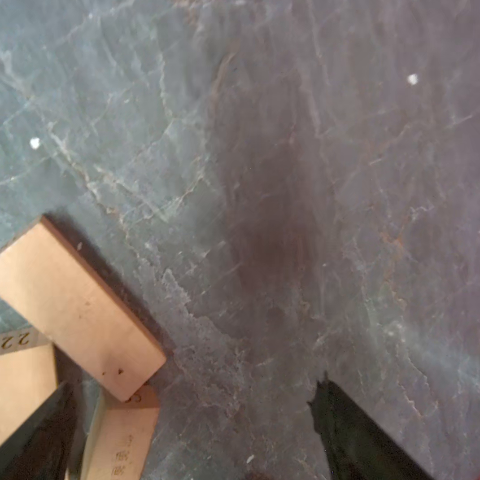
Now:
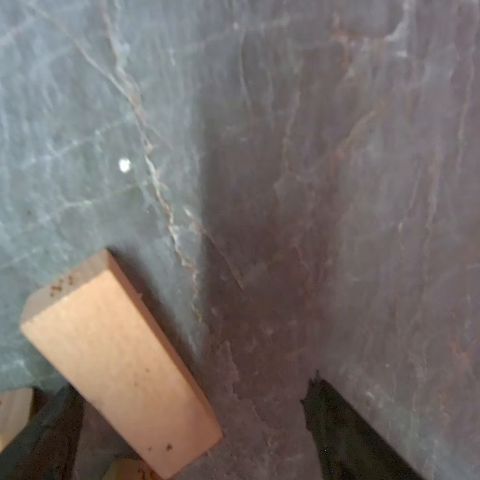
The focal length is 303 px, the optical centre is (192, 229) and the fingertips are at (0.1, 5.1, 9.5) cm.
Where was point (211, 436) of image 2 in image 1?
[157, 358]
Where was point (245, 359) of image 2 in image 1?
[190, 282]
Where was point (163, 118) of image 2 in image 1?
[54, 100]
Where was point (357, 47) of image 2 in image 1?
[199, 6]
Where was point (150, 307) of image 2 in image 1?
[88, 251]
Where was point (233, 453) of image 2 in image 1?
[206, 366]
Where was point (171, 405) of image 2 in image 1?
[114, 333]
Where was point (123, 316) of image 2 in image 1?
[58, 259]
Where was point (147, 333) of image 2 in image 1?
[81, 272]
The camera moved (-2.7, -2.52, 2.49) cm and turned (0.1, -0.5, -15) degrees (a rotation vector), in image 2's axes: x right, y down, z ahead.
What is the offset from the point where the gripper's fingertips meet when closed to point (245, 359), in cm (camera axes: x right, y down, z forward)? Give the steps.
Match in image 1: (190, 282)
Lens distortion: small
Corrected for the turn = (190, 282) rotated by (-0.1, 0.5, 15) degrees = (179, 281)
Parallax in y = 281 − 359 = -78 px
Pixels from centre = 281 − 229 = 52 px
Depth = (focal length × move down − pixels from centre × move ahead) / parallax = (303 × (-2.52) − 52 × 2.49) / (-78) = (-763.56 − 129.48) / (-78) = -893.04 / (-78) = 11.4 cm
Right of the camera ≈ 2.0 cm
Down from the camera ≈ 4.5 cm
Offset = (right, down, depth) − fingertips = (2.0, 4.5, 11.4) − (0.1, 5.1, 9.5) = (1.9, -0.6, 1.9) cm
Would closing now pinch that exact spot? no
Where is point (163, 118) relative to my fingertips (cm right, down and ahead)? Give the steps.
Match in image 1: (54, 100)
Lens distortion: small
Corrected for the turn = (54, 100) rotated by (-0.1, 0.5, 15) degrees = (95, 70)
Parallax in x = 95 − 163 = -68 px
Pixels from centre = 95 − 192 = -97 px
Depth = (focal length × move right − pixels from centre × move ahead) / parallax = (303 × (-2.7) − (-97) × 2.49) / (-68) = (-818.1 − (-241.53)) / (-68) = -576.57 / (-68) = 8.5 cm
Right of the camera ≈ -0.8 cm
Down from the camera ≈ -2.9 cm
Offset = (right, down, depth) − fingertips = (-0.8, -2.9, 8.5) − (0.1, 5.1, 9.5) = (-0.9, -8.0, -1.0) cm
Would closing now pinch that exact spot? no
